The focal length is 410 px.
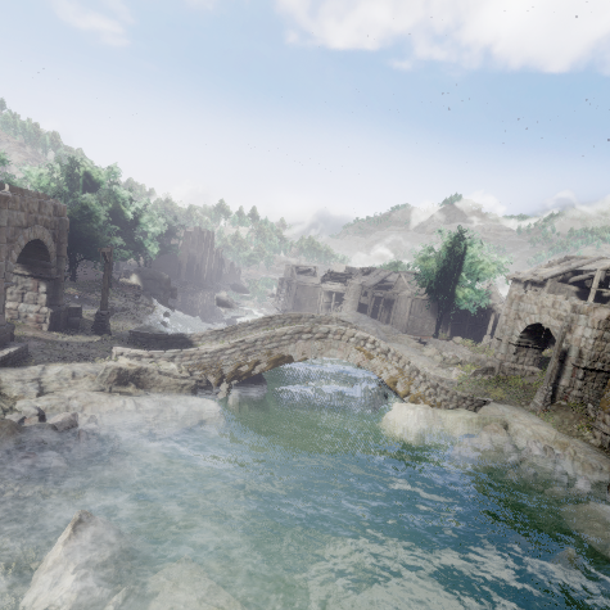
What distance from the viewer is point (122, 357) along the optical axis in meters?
18.2

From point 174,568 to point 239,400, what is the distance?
10944mm

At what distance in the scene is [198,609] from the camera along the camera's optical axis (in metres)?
8.23

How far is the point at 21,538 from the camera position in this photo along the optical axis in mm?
8935

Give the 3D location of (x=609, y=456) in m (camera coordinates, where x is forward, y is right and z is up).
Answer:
(17.17, 13.96, -6.98)

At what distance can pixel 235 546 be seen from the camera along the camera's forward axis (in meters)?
10.8

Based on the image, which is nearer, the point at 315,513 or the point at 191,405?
the point at 315,513

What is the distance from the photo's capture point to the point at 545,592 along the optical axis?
33.1 ft

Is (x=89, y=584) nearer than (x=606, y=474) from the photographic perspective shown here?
Yes

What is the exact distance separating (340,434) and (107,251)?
51.4ft

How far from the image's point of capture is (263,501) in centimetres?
1315

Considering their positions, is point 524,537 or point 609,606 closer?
point 609,606

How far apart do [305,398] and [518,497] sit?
12756mm

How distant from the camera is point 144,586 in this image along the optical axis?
837 cm

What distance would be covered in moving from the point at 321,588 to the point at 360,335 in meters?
12.6

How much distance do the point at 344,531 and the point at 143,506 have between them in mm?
5961

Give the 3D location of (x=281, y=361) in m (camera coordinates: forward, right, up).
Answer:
(20.12, -1.06, -2.86)

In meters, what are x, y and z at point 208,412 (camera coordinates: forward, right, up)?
(17.12, -3.92, -4.56)

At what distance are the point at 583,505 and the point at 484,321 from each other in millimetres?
40851

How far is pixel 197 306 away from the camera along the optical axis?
66.0 m

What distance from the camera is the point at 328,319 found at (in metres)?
24.3

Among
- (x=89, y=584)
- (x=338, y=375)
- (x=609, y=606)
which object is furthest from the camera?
(x=338, y=375)

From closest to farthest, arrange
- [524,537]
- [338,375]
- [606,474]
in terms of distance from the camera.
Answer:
[524,537] < [606,474] < [338,375]
